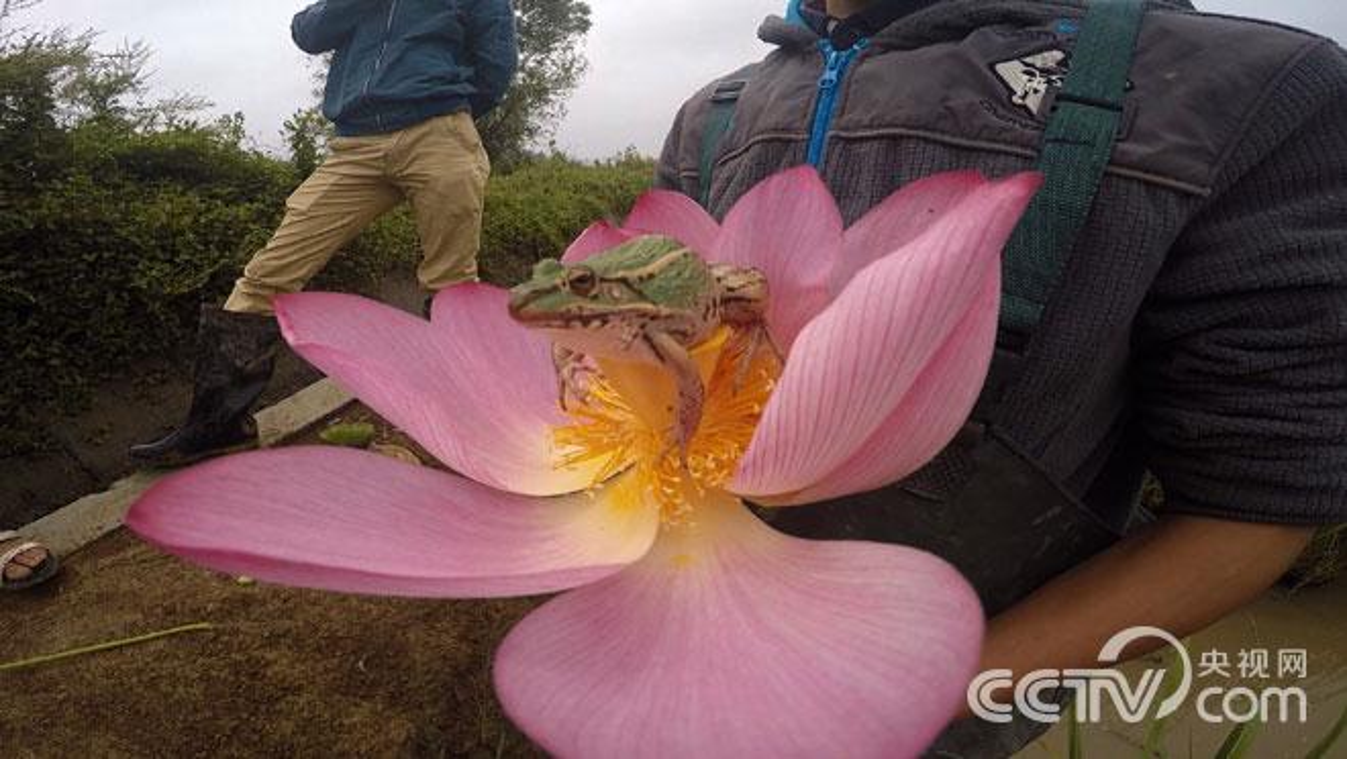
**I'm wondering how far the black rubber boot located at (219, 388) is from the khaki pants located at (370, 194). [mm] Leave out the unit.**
444

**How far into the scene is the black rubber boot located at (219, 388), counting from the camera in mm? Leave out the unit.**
1752

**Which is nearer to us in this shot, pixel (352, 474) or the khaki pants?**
pixel (352, 474)

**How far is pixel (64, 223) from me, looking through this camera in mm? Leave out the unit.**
1873

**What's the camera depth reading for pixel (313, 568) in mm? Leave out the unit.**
397

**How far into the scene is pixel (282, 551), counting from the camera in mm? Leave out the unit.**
398

